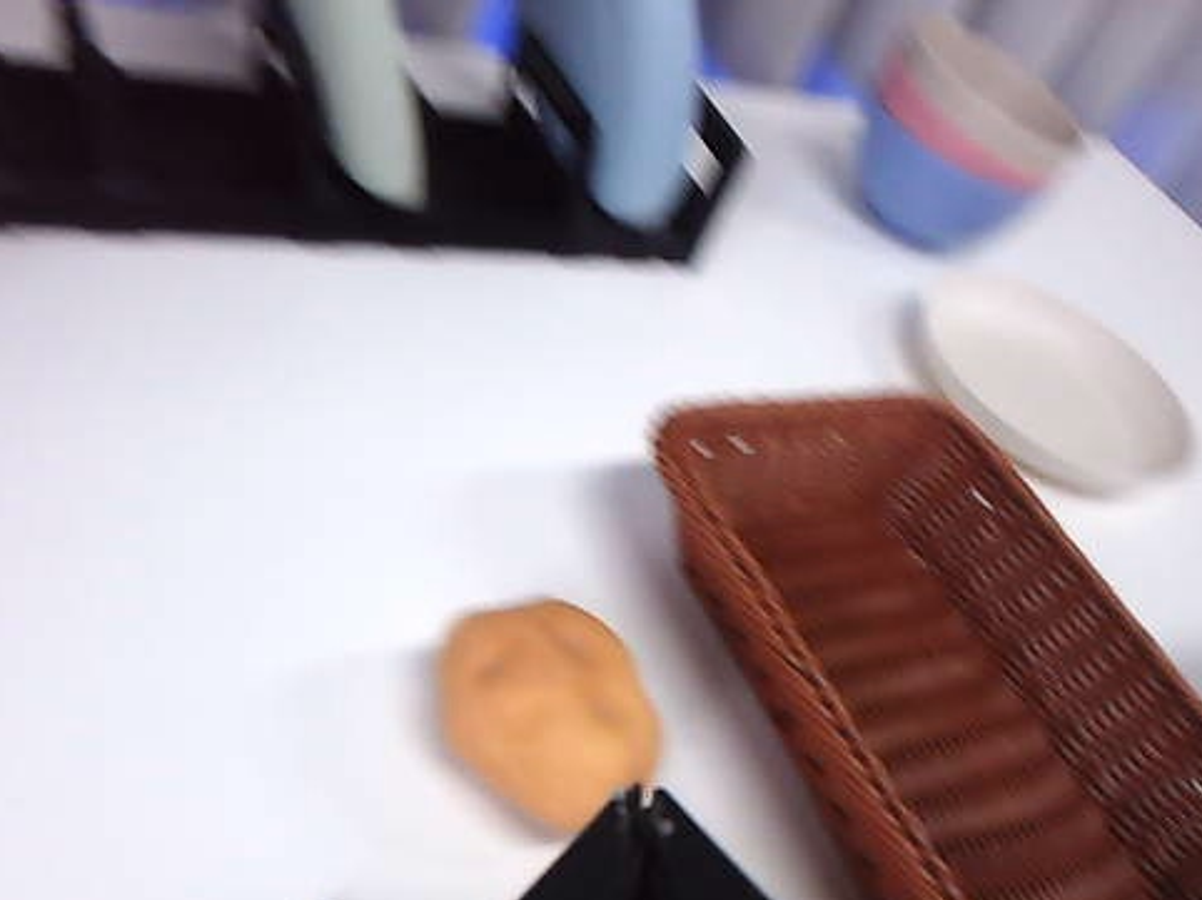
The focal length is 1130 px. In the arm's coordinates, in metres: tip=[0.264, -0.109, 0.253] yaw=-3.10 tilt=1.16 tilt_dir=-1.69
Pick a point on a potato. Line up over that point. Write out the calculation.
Potato: at (552, 709)
Where the gripper would land: below the image
Offset right in the image ≈ 0.031 m
Offset up in the image ≈ 0.152 m
Image right, in the arm's axes = (cos(yaw), sin(yaw)) = (cos(-3.10), sin(-3.10)) = (-0.999, -0.042)
Image up, in the arm's axes = (-sin(yaw), cos(yaw)) = (0.042, -0.999)
Move = offset right × image right + offset up × image up = 0.031 × (-0.999, -0.042) + 0.152 × (0.042, -0.999) = (-0.025, -0.153) m
New position = tip + move = (0.264, -0.109) + (-0.025, -0.153) = (0.239, -0.262) m
Distance to move = √((-0.025)² + (-0.153)²) = 0.155 m
Lined up to begin with (within 0.02 m)? 0.155 ≥ 0.02, so no
